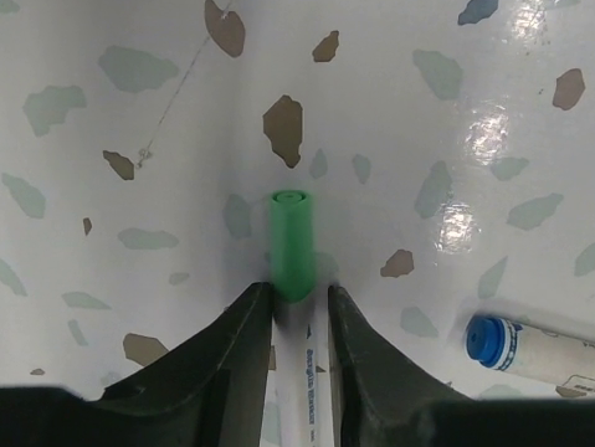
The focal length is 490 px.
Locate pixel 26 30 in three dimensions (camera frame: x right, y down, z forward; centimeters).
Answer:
(-6.8, -4.8, 12.3)

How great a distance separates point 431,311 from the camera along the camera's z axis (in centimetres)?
15.1

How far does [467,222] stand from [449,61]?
0.046 m

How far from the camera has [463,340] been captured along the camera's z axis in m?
0.155

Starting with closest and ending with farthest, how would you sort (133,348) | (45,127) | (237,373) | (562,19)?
(237,373)
(562,19)
(45,127)
(133,348)

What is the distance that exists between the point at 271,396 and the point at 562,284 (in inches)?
4.06

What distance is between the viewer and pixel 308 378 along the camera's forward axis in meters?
0.162

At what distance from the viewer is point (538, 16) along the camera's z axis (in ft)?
0.365

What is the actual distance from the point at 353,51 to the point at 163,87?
0.050 metres

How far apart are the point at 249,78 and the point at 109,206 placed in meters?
0.056

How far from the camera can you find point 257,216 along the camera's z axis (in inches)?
5.55

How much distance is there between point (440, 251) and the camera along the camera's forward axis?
14.1 centimetres

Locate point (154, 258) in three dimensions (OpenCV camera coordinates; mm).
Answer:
(-43, 11, 150)

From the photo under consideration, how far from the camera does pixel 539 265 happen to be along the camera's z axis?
141mm

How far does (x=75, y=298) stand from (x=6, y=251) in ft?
0.081

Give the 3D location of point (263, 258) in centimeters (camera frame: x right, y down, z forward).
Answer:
(-1.0, 1.1, 14.7)

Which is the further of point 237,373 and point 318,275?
point 318,275

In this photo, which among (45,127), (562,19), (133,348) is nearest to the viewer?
(562,19)

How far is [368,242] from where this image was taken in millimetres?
142

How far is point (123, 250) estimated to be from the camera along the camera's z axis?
15.0 cm

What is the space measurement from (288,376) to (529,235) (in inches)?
3.46

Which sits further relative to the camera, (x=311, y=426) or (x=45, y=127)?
(x=311, y=426)

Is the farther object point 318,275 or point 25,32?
point 318,275
